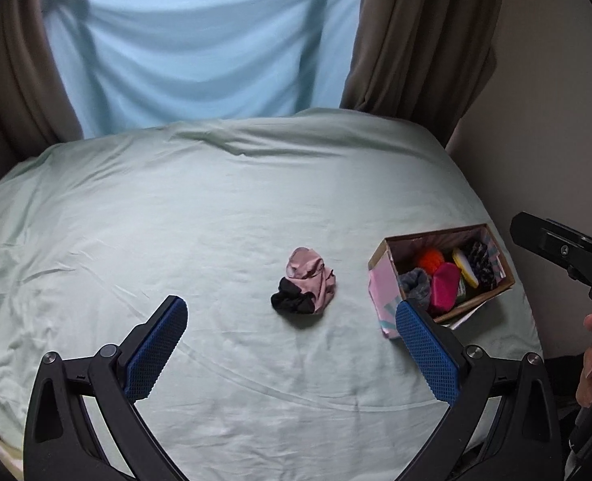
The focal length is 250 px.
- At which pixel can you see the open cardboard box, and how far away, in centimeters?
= [385, 300], 41.2cm
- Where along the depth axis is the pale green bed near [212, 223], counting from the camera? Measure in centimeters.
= 51.1
